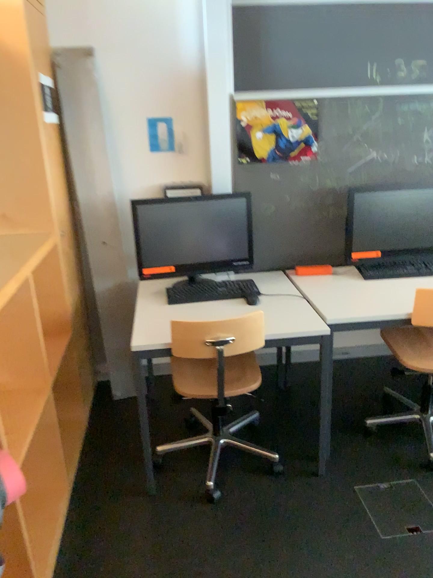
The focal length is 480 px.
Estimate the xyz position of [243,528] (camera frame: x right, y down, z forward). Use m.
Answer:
(0.11, 0.98, 1.91)

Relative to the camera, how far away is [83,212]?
2602 mm

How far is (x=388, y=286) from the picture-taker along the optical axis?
2369 millimetres

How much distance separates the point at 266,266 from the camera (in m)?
2.67

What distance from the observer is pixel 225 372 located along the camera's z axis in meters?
2.08

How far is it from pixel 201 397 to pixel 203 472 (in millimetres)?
408

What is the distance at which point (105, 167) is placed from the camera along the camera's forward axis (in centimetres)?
259

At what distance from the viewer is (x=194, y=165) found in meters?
2.74

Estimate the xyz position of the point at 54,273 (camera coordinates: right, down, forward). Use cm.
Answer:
(-78, -5, 230)

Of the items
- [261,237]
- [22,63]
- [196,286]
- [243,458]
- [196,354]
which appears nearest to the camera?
[196,354]

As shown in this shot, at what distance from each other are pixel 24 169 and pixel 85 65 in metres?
0.71

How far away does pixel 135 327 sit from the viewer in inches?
80.0

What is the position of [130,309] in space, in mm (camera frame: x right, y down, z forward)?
(-475, 149, 2682)

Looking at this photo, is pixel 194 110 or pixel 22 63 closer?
pixel 22 63

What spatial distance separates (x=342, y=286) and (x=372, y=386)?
801mm

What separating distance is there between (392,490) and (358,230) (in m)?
1.24

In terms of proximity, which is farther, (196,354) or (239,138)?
(239,138)

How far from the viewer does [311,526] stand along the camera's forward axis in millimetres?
1909

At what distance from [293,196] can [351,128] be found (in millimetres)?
457

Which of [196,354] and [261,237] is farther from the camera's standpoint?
[261,237]

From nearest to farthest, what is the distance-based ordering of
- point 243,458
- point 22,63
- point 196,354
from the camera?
point 196,354
point 22,63
point 243,458

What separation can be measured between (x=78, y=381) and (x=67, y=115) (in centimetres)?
139

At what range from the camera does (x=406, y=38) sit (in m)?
2.51
